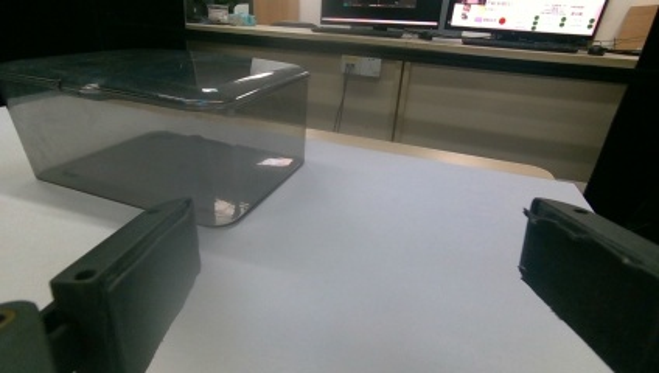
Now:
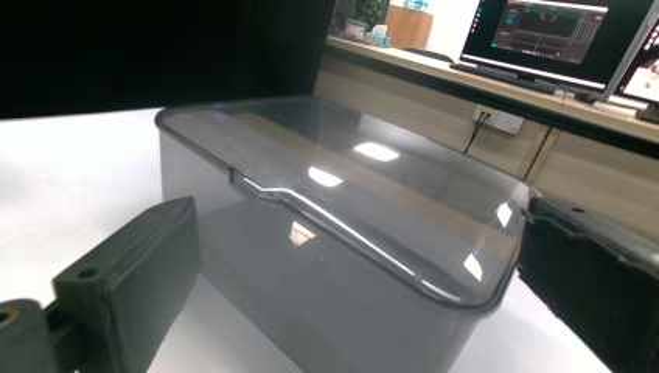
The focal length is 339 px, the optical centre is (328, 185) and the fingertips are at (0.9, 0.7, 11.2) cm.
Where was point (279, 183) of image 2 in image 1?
[96, 80]
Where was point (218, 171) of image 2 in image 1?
[51, 90]
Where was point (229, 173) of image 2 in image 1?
[58, 85]
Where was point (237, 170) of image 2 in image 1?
[62, 81]
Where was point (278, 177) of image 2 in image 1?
[96, 78]
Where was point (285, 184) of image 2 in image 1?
[100, 80]
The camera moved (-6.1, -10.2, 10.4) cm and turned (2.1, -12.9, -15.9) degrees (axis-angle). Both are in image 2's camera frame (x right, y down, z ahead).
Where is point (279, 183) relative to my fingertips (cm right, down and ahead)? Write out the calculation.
Same point in image 1: (96, 80)
Lens distortion: small
Without the rotation = (96, 80) rotated by (-2.1, 12.9, 15.9) degrees = (226, 61)
Disparity in y = 61 - 183 = -122 px
Pixels from centre = 61 - 185 = -124 px
Depth = (focal length · move down - pixels from centre · move ahead) / disparity = (339 · (-10.2) - (-124) · 10.4) / (-122) = (-3457.8 - (-1289.6)) / (-122) = -2168.2 / (-122) = 17.8 cm
Right of the camera = (x - centre x) · depth / focal length = (279 - 328) · 17.8 / 339 = -2.6 cm
Down from the camera = (y - centre y) · depth / focal length = (183 - 185) · 17.8 / 339 = -0.1 cm
From the fingertips = (right, down, depth) - fingertips = (-2.6, -0.1, 17.8) - (0.9, 0.7, 11.2) = (-3.5, -0.8, 6.6) cm
Between the fingers? no
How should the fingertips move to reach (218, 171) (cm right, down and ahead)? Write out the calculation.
Same point in image 1: (51, 90)
Lens distortion: small
Without the rotation = (51, 90) rotated by (-2.1, 12.9, 15.9) degrees = (190, 62)
Disparity in y = 62 - 171 = -109 px
Pixels from centre = 62 - 185 = -123 px
Depth = (focal length · move down - pixels from centre · move ahead) / disparity = (339 · (-10.2) - (-123) · 10.4) / (-109) = (-3457.8 - (-1279.2)) / (-109) = -2178.6 / (-109) = 20.0 cm
Right of the camera = (x - centre x) · depth / focal length = (218 - 328) · 20.0 / 339 = -6.5 cm
Down from the camera = (y - centre y) · depth / focal length = (171 - 185) · 20.0 / 339 = -0.8 cm
From the fingertips = (right, down, depth) - fingertips = (-6.5, -0.8, 20.0) - (0.9, 0.7, 11.2) = (-7.4, -1.5, 8.8) cm
Between the fingers? no
